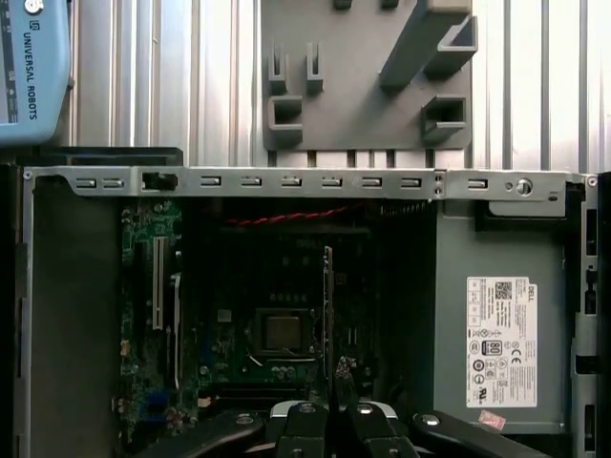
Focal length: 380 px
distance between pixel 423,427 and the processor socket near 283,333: 0.26 m.
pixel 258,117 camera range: 0.38 m.
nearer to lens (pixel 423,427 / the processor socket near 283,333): Pixel 423,427.
